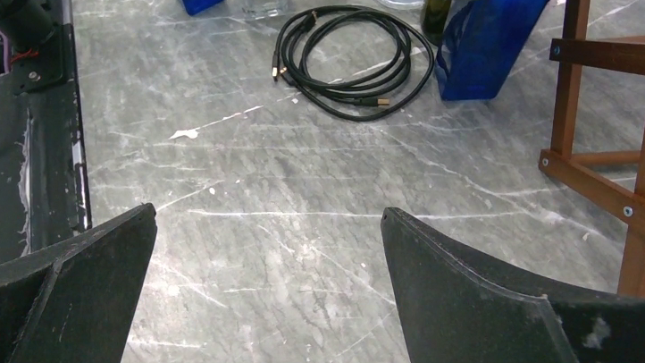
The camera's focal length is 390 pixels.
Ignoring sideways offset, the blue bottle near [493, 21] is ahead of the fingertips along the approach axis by 245 millimetres.
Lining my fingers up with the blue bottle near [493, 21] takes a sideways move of 197 millimetres right.
